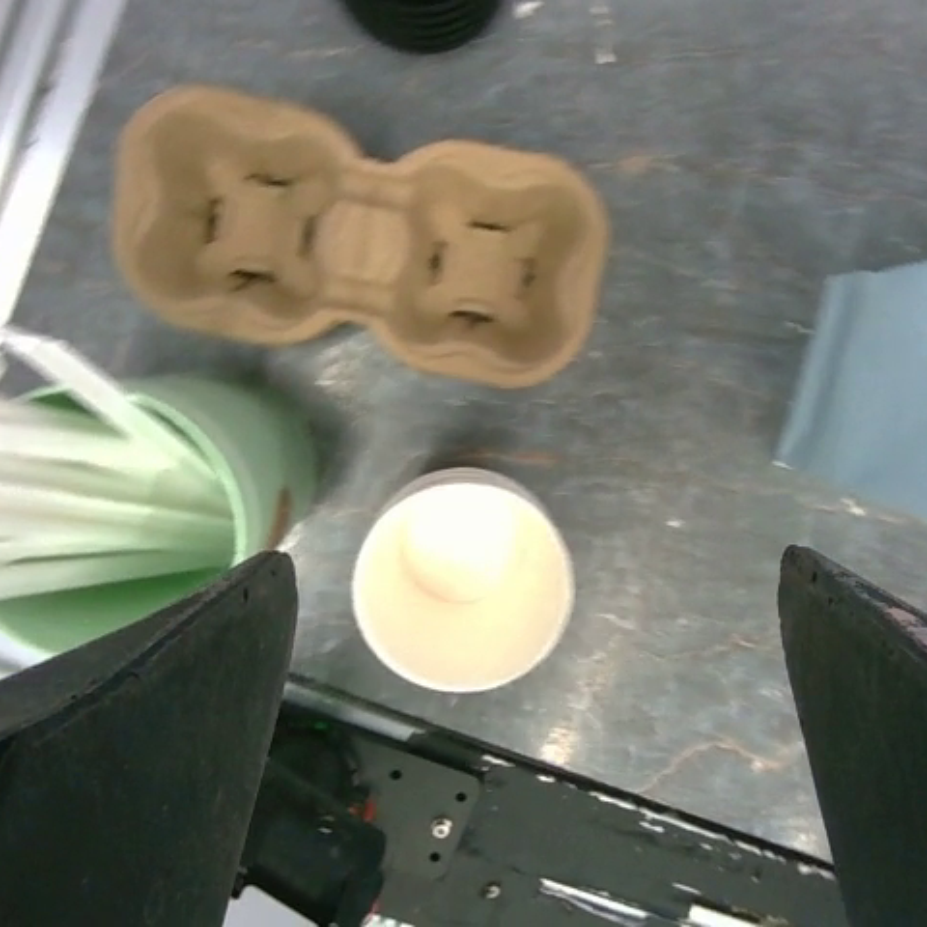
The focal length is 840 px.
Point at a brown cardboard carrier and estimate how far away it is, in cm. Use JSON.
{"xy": [282, 236], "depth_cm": 40.7}
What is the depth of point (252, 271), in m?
0.41
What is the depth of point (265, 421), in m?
0.38
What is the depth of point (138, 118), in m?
0.35
